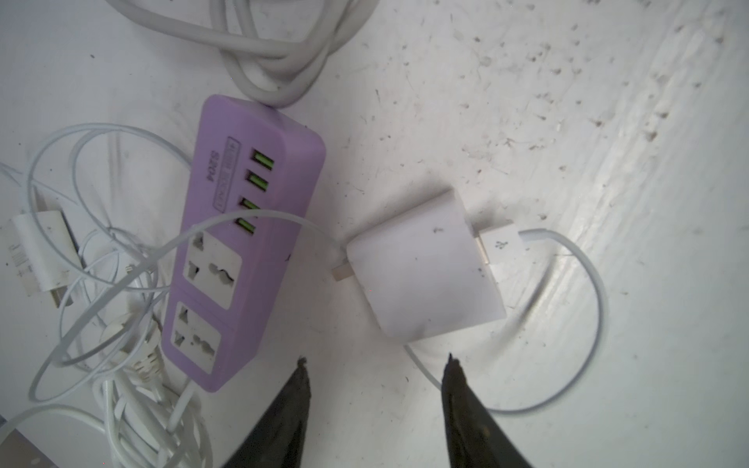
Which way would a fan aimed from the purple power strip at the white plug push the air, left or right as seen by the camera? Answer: right
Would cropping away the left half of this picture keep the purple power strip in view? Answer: no
